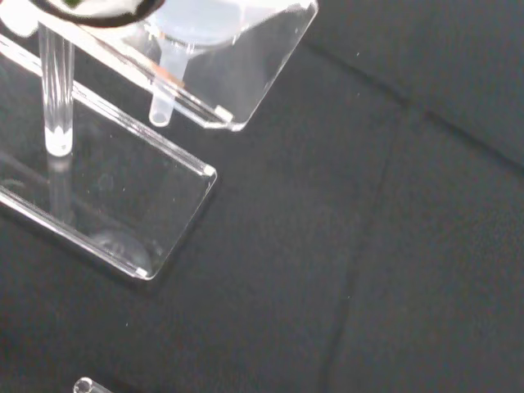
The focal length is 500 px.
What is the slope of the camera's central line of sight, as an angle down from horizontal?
approximately 60 deg
